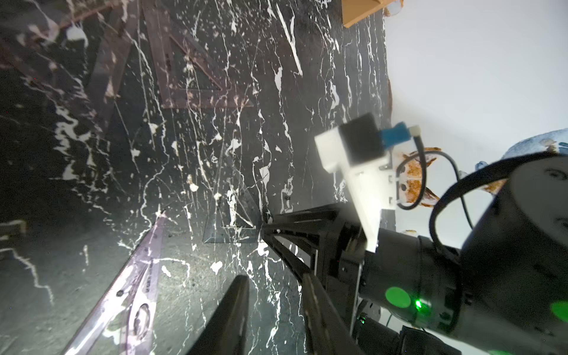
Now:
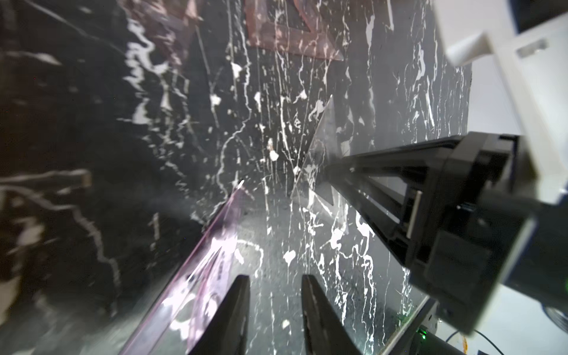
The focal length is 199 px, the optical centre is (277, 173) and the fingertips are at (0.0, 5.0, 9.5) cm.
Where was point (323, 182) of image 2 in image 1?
[245, 202]
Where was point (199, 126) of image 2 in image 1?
[122, 174]
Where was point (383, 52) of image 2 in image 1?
[294, 93]
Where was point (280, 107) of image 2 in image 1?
[197, 149]
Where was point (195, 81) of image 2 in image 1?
[116, 141]
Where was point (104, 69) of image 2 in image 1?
[36, 145]
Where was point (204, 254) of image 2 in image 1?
[132, 272]
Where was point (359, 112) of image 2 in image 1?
[275, 142]
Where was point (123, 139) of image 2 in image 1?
[54, 193]
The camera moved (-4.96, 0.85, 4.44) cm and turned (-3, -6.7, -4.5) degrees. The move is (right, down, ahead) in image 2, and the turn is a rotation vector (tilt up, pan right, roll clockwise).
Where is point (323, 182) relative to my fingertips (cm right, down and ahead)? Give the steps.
In image 1: (245, 202)
Lens distortion: small
With the camera's turn undone = (245, 202) rotated by (3, 6.7, 4.5) degrees = (267, 189)
Disparity in x = 267 − 323 = -56 px
Pixels from centre = 267 − 277 = -10 px
Depth = (focal length × move right − pixels from centre × move ahead) ÷ disparity = (199 × (-4.96) − (-10) × 4.44) ÷ (-56) = (-987.04 − (-44.4)) ÷ (-56) = -942.64 ÷ (-56) = 16.8 cm
Right of the camera = (x − centre x) × depth ÷ focal length = (323 − 277) × 16.8 ÷ 199 = 3.9 cm
Down from the camera = (y − centre y) × depth ÷ focal length = (182 − 173) × 16.8 ÷ 199 = 0.8 cm
From the fingertips = (right, down, depth) − fingertips = (3.9, 0.8, 16.8) − (0.0, 5.0, 9.5) = (3.9, -4.2, 7.3) cm
Is that point where the fingertips would close? no
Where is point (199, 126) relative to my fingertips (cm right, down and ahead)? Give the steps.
In image 1: (122, 174)
Lens distortion: small
With the camera's turn undone = (122, 174) rotated by (3, 6.7, 4.5) degrees = (157, 154)
Disparity in x = 157 − 199 = -42 px
Pixels from centre = 157 − 277 = -120 px
Depth = (focal length × move right − pixels from centre × move ahead) ÷ disparity = (199 × (-4.96) − (-120) × 4.44) ÷ (-42) = (-987.04 − (-532.8)) ÷ (-42) = -454.24 ÷ (-42) = 10.8 cm
Right of the camera ≈ -4.2 cm
Down from the camera ≈ -2.4 cm
From the fingertips = (right, down, depth) − fingertips = (-4.2, -2.4, 10.8) − (0.0, 5.0, 9.5) = (-4.2, -7.4, 1.3) cm
Is that point where the fingertips would close? no
